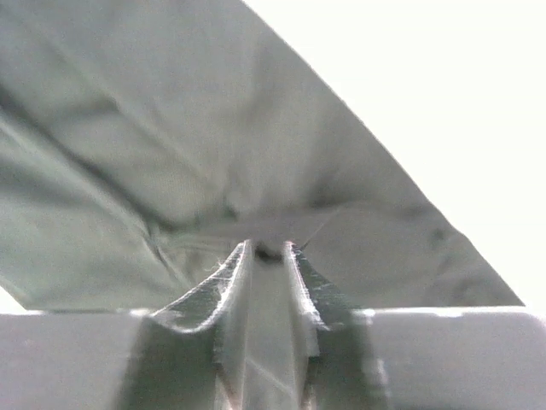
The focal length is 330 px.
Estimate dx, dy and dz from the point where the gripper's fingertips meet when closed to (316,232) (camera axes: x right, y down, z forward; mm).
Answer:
(30, -4, 61)

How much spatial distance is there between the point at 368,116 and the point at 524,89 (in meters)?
0.09

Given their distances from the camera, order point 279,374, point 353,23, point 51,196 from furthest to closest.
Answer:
point 279,374 → point 51,196 → point 353,23

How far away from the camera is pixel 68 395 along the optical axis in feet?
0.10

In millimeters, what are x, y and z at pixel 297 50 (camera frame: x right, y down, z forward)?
(15, -87, 187)

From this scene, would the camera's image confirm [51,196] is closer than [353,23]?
No

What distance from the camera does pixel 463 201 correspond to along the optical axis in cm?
20.7

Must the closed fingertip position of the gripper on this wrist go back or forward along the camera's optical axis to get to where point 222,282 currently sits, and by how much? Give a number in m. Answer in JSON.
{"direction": "back", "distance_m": 0.049}

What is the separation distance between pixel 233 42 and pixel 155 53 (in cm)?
4.5

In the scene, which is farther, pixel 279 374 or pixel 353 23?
pixel 279 374

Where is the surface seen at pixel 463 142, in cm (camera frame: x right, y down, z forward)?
(11.6, -3.8, 19.9)

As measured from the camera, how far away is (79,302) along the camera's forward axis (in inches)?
8.69

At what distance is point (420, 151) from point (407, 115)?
2.3cm

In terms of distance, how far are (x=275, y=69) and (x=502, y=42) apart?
5.14 inches

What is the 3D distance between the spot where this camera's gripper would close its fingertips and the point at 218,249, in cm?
7.1

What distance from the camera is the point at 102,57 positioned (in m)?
0.19

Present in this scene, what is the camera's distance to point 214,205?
0.21 m

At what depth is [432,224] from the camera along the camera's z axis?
0.21 metres

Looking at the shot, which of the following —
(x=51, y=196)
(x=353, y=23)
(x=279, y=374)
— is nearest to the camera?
(x=353, y=23)

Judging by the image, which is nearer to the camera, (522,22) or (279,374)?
(522,22)

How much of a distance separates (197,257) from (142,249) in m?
0.04

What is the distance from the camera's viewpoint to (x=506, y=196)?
0.676ft

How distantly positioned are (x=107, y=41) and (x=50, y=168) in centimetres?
8.3

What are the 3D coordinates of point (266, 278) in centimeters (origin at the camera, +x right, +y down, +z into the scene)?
(-0.3, 4.6, 21.5)

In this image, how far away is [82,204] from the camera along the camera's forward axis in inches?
8.12

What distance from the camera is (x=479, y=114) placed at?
7.71 inches

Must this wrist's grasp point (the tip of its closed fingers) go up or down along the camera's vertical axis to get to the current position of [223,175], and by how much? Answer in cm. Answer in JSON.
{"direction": "up", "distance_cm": 3.9}
